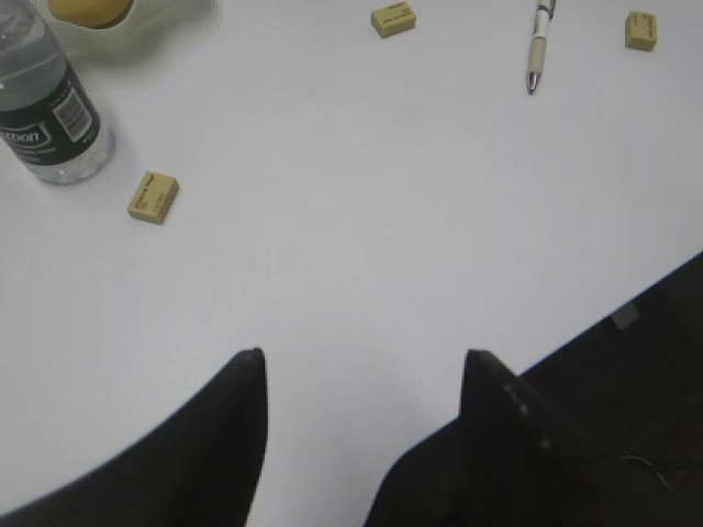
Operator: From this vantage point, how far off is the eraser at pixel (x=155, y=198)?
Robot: 36.0 cm.
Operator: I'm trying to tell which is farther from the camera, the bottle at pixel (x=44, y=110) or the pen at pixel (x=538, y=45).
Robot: The pen.
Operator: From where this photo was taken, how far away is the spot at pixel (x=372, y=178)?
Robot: 38.8 cm.
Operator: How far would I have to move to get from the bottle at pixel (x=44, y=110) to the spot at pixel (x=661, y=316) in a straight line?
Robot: 112.8 cm.
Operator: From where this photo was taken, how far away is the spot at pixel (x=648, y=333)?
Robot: 107.0 cm.
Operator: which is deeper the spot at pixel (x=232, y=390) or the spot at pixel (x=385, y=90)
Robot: The spot at pixel (x=385, y=90).
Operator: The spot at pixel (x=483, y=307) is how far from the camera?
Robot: 34.5 cm.
